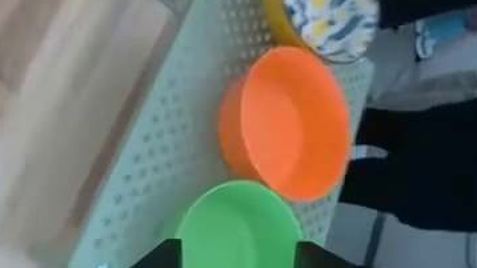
From the end effector fingertips to the green bowl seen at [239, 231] it is 9.3 inches.
